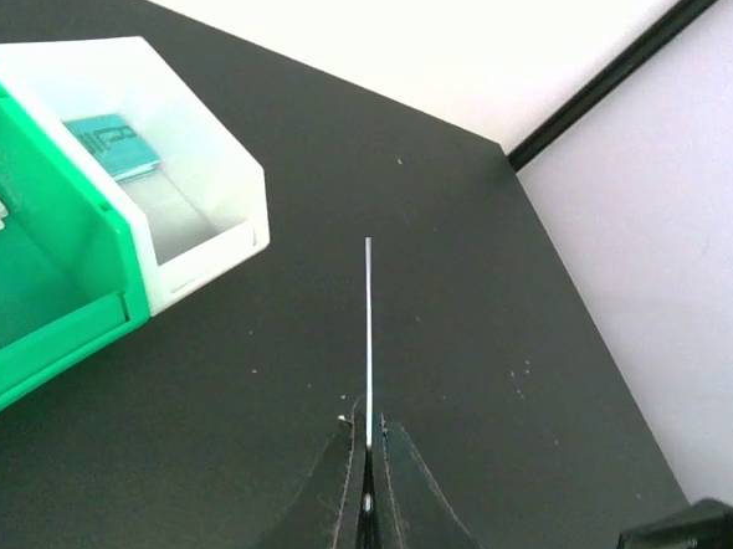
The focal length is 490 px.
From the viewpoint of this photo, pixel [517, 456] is 0.479 m away.
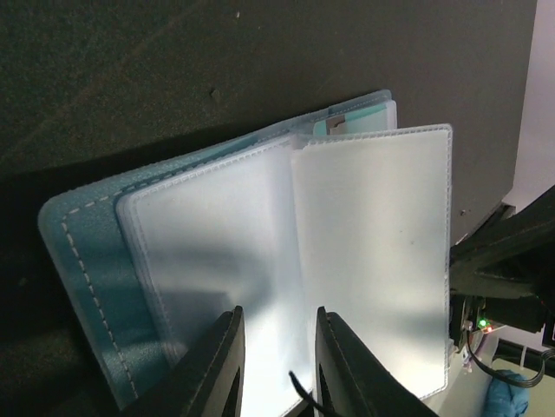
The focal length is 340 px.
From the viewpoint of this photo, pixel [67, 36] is 0.065 m away.
